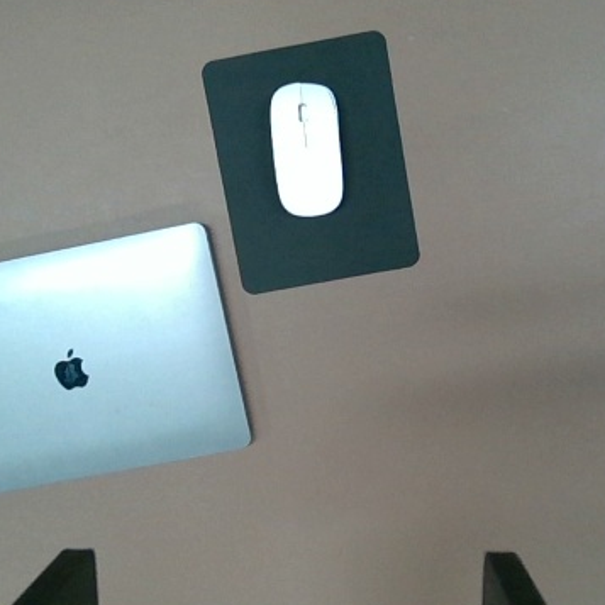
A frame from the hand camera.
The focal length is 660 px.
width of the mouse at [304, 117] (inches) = 2.2
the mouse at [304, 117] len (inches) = 4.4
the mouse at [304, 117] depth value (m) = 0.552
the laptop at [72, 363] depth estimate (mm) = 603
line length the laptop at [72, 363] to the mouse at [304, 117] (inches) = 12.0
